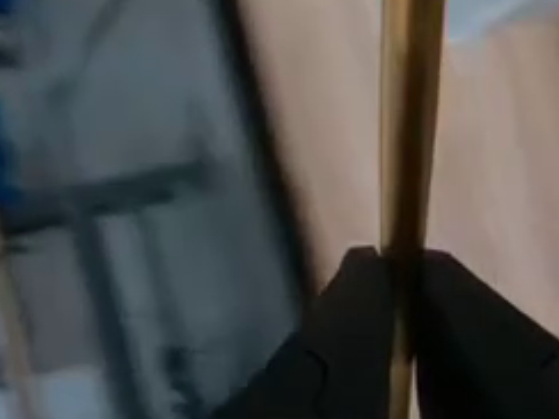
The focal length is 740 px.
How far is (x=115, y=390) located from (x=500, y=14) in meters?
3.165

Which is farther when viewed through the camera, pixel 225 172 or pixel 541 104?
pixel 225 172

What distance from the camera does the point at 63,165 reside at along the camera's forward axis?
4540 mm

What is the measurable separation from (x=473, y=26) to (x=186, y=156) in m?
2.888

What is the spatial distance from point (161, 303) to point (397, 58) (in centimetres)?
339.7

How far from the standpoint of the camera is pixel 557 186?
0.279 meters

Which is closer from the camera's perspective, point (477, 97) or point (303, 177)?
point (477, 97)

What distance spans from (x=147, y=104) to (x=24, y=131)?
1.476 meters

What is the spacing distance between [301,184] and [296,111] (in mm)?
46

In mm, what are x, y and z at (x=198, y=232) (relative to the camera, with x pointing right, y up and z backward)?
(-316, -87, -3005)

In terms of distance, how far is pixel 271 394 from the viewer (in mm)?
66

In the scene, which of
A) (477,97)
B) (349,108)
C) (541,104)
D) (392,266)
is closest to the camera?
(392,266)

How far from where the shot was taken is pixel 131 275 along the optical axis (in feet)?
10.900

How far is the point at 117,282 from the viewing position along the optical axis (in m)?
3.305

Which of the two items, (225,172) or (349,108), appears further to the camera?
(225,172)

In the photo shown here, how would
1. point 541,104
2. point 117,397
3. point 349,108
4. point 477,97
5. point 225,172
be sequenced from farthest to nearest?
1. point 117,397
2. point 225,172
3. point 349,108
4. point 477,97
5. point 541,104

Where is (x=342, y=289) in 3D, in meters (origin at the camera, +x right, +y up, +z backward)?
(0.008, -0.010, -0.091)

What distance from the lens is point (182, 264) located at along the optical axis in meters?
3.203

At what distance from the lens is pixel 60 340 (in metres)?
3.361

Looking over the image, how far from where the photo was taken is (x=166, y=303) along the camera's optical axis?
11.253ft

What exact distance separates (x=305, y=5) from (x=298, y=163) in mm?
95

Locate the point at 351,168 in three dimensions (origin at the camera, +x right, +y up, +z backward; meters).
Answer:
(0.040, 0.023, -0.405)

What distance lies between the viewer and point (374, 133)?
0.379 metres
